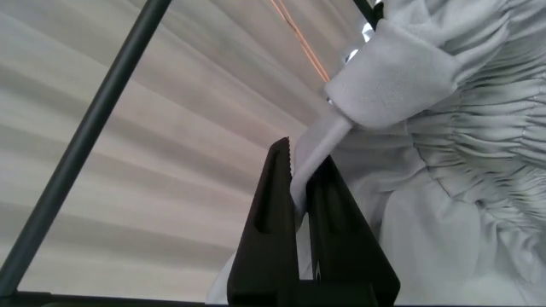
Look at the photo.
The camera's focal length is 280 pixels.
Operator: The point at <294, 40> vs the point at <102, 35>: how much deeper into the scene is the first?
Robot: 46 cm
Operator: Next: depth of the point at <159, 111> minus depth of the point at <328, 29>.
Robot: -38 cm
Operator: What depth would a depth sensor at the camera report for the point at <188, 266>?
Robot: 127 cm
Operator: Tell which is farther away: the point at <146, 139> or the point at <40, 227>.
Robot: the point at <146, 139>
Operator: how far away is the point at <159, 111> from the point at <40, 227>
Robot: 74 cm
